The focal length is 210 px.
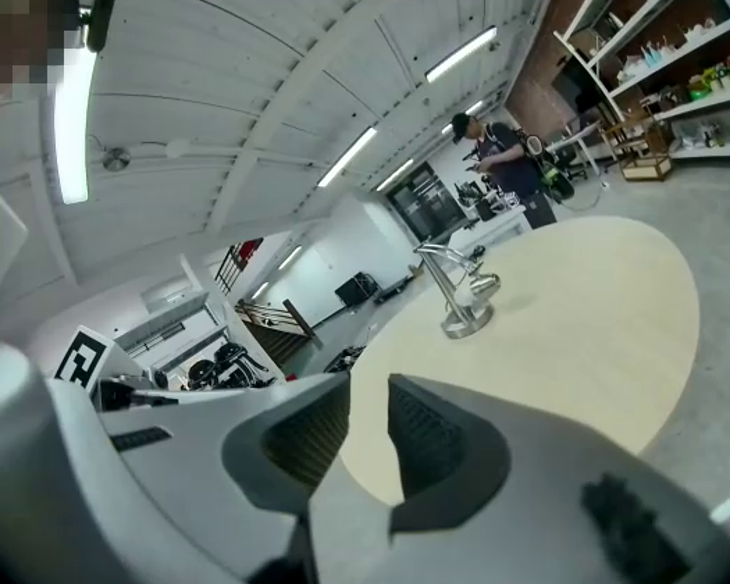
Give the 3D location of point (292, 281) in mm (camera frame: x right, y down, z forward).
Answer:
(-2065, -277, 5790)

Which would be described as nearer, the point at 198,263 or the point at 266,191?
the point at 198,263

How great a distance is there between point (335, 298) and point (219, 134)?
14.893 ft

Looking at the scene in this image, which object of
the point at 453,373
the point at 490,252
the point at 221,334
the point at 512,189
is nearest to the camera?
the point at 453,373

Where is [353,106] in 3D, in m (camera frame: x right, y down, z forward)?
(-0.177, -2.587, 2.274)

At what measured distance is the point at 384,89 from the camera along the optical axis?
219.5 centimetres

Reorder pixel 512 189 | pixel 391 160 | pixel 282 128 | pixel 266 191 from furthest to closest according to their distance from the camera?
pixel 391 160, pixel 266 191, pixel 282 128, pixel 512 189

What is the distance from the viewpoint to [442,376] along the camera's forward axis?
434 millimetres

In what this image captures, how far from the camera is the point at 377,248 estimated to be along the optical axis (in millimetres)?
4964

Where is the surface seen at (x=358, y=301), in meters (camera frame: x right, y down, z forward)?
(-0.184, 0.243, 5.501)

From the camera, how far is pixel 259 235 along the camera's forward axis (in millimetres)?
3516

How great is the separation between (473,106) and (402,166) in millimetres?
2318

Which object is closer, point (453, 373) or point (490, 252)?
point (453, 373)

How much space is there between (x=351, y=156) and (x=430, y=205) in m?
3.032

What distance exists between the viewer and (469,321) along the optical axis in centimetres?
49.3

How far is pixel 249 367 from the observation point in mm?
1941

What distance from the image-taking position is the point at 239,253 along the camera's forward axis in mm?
5870

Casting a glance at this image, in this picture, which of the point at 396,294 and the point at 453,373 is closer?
the point at 453,373

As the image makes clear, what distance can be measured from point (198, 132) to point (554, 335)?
2.599 m

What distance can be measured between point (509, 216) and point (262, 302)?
6817 millimetres

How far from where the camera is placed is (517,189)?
4.216ft

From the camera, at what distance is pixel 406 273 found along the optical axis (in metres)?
5.012

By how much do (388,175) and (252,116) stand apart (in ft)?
13.033
